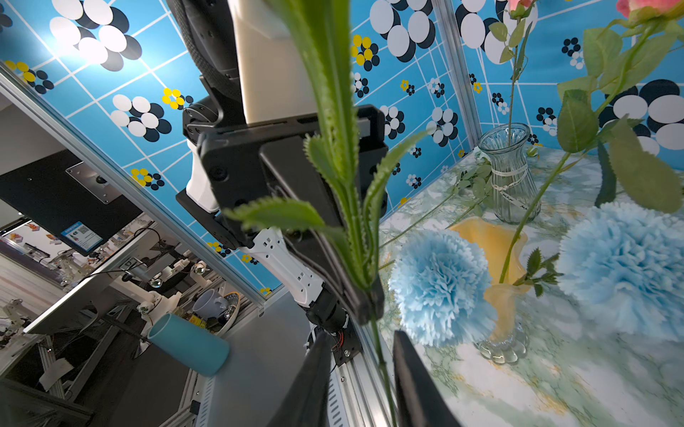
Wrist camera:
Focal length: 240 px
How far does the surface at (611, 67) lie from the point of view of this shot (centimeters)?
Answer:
It's 23 cm away.
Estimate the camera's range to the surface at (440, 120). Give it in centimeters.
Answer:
Roughly 90 cm from the viewpoint.
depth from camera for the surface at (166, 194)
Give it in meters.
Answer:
Looks like 0.66 m.
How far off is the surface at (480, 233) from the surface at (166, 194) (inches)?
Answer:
Around 30 in.
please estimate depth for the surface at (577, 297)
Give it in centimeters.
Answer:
It's 14 cm away.
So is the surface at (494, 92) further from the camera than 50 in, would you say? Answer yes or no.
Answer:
no
